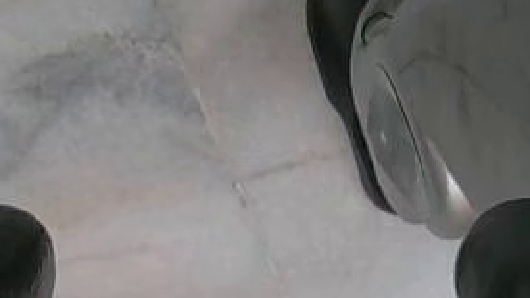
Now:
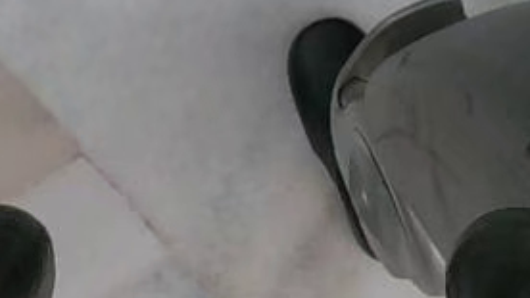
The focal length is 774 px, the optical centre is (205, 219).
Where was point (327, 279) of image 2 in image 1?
[285, 41]
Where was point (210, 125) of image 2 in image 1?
out of view
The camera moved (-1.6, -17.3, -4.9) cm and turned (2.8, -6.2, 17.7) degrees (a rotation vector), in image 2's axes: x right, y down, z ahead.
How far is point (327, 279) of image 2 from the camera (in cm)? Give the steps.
In image 1: (285, 41)
Lens distortion: small
Without the rotation = (285, 41) rotated by (-2.8, 6.2, -17.7) degrees = (316, 49)
Disparity in y = 49 - 279 = -230 px
Pixels from centre = 49 - 219 = -170 px
Depth = (focal length * move down - pixels from centre * move ahead) / disparity = (774 * (-17.3) - (-170) * (-4.9)) / (-230) = (-13390.2 - 833) / (-230) = -14223.2 / (-230) = 61.8 cm
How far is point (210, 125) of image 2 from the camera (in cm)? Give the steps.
In image 1: out of view, so can't triangulate
Estimated depth ≈ 58.5 cm
